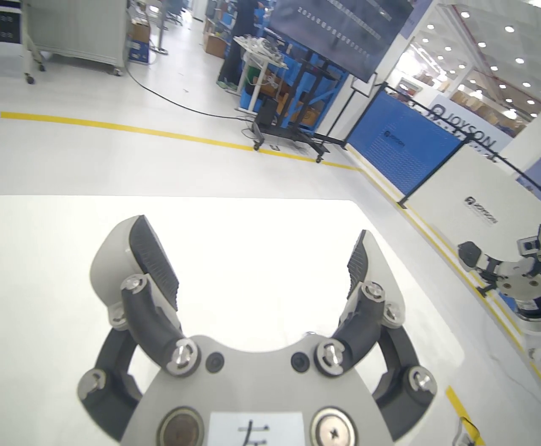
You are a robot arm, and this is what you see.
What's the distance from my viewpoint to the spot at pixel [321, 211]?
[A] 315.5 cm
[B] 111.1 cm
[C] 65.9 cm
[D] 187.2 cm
C
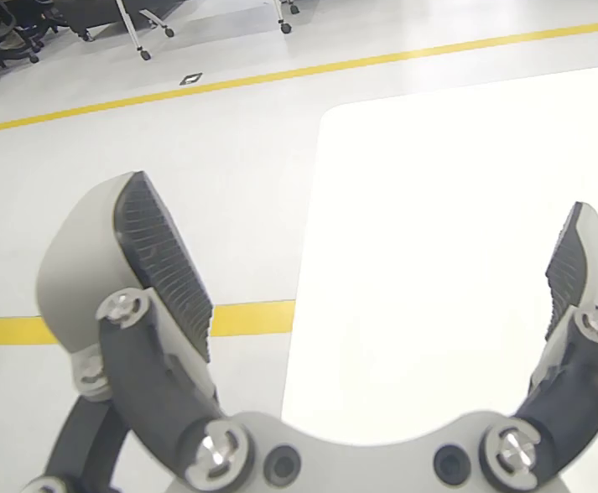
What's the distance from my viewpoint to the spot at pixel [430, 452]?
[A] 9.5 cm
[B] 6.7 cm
B
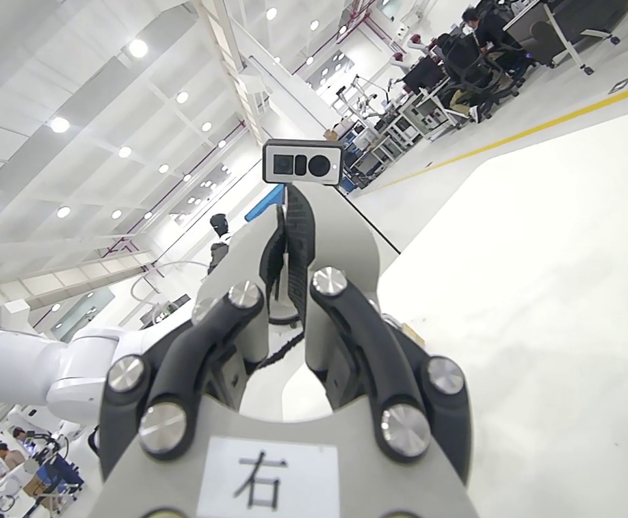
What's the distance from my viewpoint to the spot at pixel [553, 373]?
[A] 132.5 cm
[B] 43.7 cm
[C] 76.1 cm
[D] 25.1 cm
D
